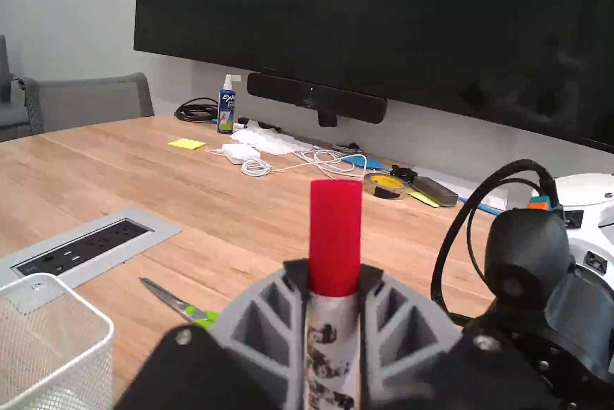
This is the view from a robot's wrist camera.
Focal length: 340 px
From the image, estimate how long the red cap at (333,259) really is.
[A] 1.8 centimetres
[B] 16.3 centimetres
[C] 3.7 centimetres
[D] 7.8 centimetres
C
